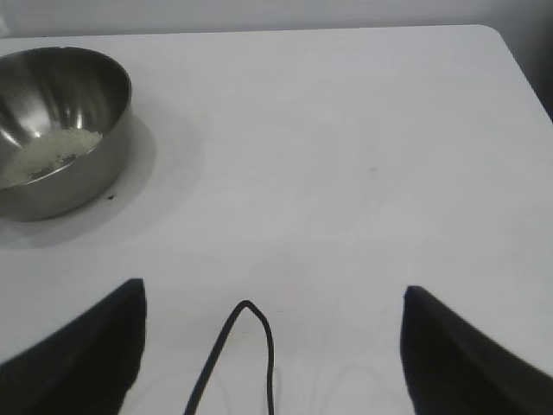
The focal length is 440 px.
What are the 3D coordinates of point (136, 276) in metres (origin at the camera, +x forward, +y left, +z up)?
(0.372, 0.120, -0.065)

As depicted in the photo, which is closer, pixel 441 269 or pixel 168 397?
pixel 168 397

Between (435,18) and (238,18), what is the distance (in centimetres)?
28.3

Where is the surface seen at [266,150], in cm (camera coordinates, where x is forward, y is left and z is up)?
(46.9, 1.4, 5.1)

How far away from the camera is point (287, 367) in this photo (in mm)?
313

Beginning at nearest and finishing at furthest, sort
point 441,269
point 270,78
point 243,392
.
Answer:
point 243,392 → point 441,269 → point 270,78

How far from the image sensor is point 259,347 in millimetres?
323

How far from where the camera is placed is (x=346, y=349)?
319 mm

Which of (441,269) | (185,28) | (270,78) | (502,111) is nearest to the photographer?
(441,269)

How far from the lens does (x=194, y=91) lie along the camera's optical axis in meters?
0.547

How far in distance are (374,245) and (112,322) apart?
30.5 cm

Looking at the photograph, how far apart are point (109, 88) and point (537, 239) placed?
16.81 inches

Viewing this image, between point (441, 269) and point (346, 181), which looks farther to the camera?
point (346, 181)

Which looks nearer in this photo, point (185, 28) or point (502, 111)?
point (502, 111)

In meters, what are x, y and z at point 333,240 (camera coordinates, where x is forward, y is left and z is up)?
(0.384, -0.047, -0.037)

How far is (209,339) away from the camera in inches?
12.99

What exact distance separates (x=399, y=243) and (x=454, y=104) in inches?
8.22

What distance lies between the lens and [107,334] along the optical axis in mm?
94

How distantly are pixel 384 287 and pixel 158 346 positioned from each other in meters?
0.177

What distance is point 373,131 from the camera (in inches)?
18.78

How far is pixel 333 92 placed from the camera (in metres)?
0.528

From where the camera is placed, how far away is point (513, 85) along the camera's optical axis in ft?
1.690

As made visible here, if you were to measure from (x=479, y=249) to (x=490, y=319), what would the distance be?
0.063 meters
